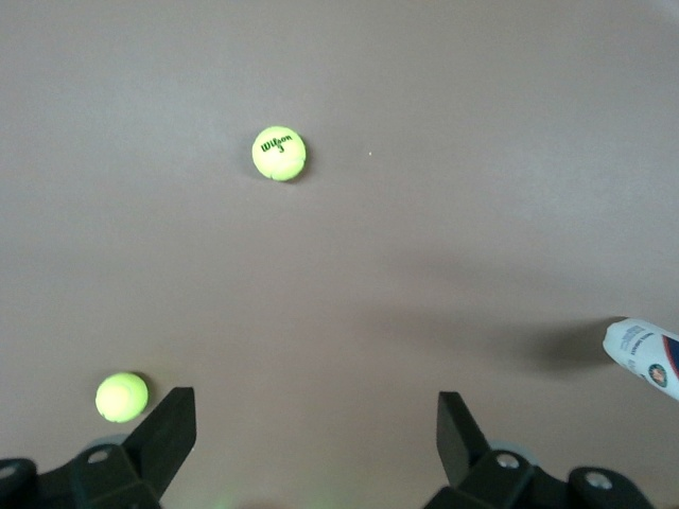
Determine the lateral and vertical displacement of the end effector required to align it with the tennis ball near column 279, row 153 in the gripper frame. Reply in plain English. You'd move 6.9 cm left and 16.3 cm up.
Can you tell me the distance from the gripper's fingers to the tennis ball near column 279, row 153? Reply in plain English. The tennis ball near column 279, row 153 is 40.4 cm away.
